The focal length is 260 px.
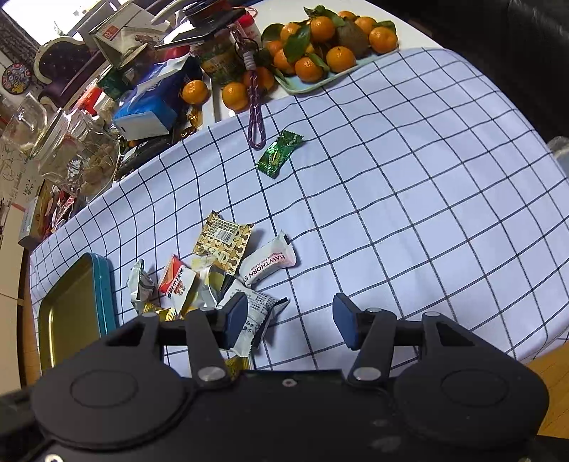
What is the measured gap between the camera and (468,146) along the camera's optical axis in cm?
22.2

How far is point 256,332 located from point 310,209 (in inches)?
4.96

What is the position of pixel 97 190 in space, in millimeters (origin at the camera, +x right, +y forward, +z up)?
(-380, 414, 84)

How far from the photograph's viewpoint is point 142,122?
33.5cm

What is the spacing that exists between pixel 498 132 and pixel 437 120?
7.6cm

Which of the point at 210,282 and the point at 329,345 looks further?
the point at 210,282

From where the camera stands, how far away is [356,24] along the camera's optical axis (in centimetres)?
29.2

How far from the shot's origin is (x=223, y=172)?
319mm

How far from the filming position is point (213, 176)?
1.059ft

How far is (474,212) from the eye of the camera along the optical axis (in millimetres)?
199

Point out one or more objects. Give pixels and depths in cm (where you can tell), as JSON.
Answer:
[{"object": "lone green candy", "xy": [279, 152], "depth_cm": 28.1}, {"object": "purple cord", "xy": [254, 113]}, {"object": "white Hawthorn bar", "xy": [267, 265], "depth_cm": 23.5}, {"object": "checked cloth", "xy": [408, 198], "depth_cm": 22.7}, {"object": "glass jar", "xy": [74, 156]}, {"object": "gold patterned packet", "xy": [223, 242], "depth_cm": 25.2}]

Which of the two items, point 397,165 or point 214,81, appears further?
point 214,81

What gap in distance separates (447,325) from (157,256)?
1.066 ft

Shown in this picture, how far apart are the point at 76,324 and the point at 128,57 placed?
539mm

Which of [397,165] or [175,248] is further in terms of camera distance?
[175,248]

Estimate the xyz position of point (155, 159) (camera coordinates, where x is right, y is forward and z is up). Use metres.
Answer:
(-0.190, 0.329, 0.105)

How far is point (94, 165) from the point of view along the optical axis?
1.254 feet

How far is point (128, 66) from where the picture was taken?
377 millimetres
